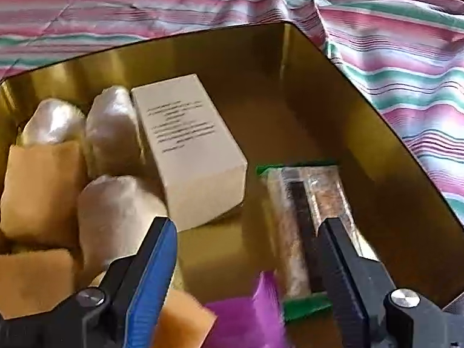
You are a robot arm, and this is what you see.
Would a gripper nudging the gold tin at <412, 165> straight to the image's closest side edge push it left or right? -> right
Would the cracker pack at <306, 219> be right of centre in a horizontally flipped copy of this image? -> no
